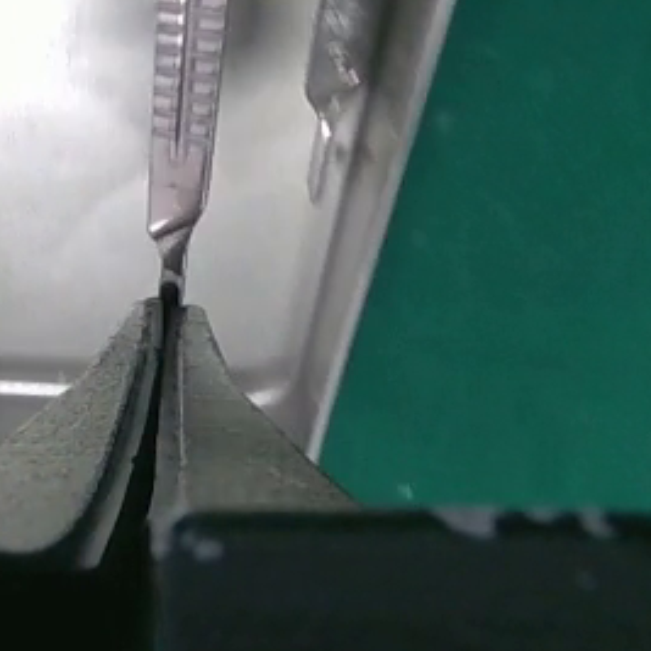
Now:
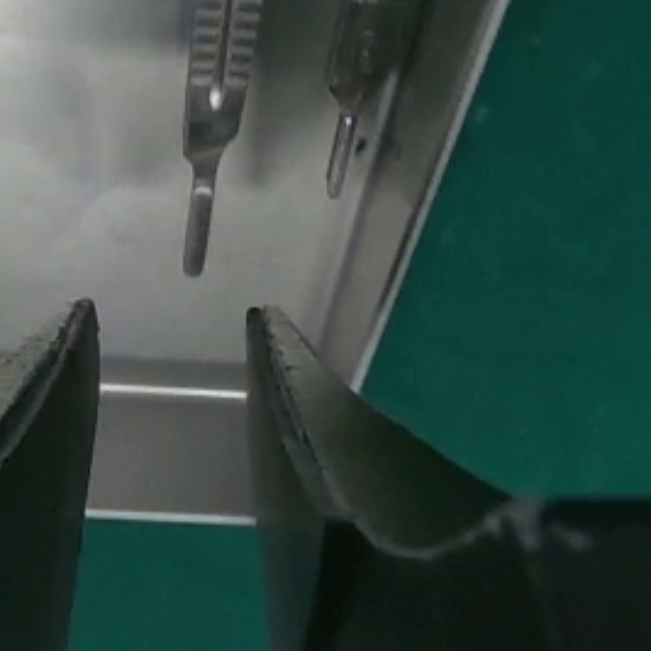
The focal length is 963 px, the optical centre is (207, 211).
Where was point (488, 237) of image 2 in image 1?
[458, 240]
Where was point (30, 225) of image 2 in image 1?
[35, 231]
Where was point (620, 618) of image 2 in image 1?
on the gripper
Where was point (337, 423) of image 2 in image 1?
on the gripper
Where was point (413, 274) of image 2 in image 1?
[390, 276]
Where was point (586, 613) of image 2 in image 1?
on the gripper
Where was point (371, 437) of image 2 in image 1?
on the gripper
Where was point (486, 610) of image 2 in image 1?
on the gripper
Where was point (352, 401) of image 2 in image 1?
on the gripper
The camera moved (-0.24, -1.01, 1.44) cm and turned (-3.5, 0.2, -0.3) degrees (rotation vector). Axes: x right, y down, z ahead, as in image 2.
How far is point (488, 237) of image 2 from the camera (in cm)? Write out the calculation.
Match in image 1: (458, 240)
Lens distortion: small
With the camera's turn undone = (458, 240) rotated by (3.5, -0.2, 0.3) degrees = (454, 182)
Disparity in y = 182 - 237 = -55 px
Pixels from centre = 182 - 211 = -29 px
Depth = (focal length * move down - pixels from centre * move ahead) / disparity = (963 * (-1.01) - (-29) * 1.44) / (-55) = (-972.63 - (-41.76)) / (-55) = -930.87 / (-55) = 16.9 cm
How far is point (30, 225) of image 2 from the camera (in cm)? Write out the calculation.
Match in image 1: (35, 231)
Lens distortion: small
With the camera's turn undone = (35, 231) rotated by (3.5, -0.2, 0.3) degrees = (31, 171)
Disparity in y = 171 - 225 = -54 px
Pixels from centre = 171 - 211 = -40 px
Depth = (focal length * move down - pixels from centre * move ahead) / disparity = (963 * (-1.01) - (-40) * 1.44) / (-54) = (-972.63 - (-57.6)) / (-54) = -915.03 / (-54) = 16.9 cm
